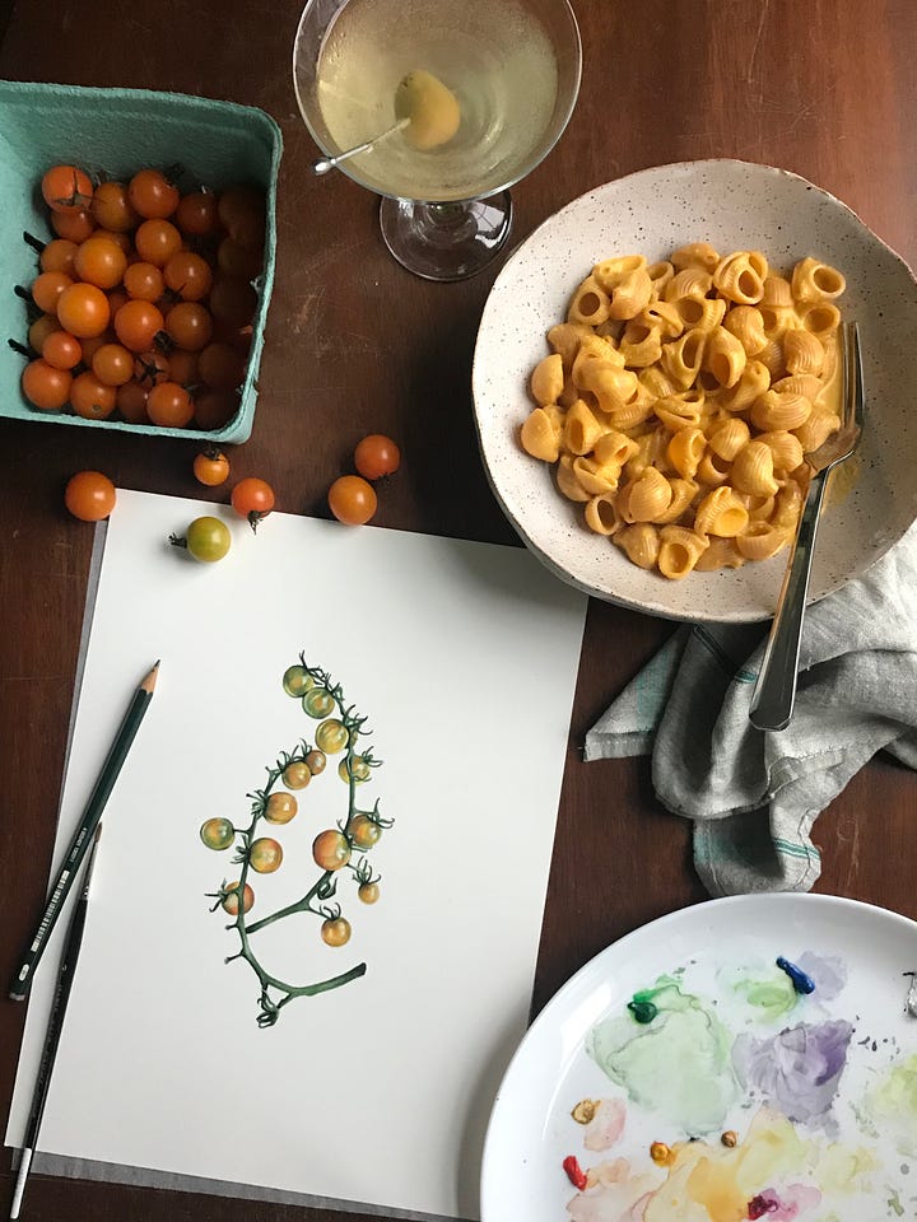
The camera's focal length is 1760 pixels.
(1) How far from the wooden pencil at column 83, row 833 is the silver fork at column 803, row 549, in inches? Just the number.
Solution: 14.3
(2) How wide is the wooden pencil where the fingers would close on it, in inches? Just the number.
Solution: 0.3
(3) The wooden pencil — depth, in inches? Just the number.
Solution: 33.1
